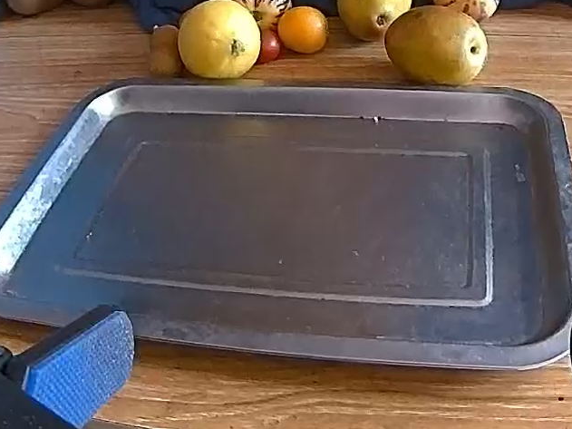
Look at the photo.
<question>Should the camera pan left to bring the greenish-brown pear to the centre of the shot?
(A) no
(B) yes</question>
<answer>A</answer>
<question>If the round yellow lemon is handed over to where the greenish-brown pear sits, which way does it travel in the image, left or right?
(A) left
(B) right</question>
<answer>B</answer>
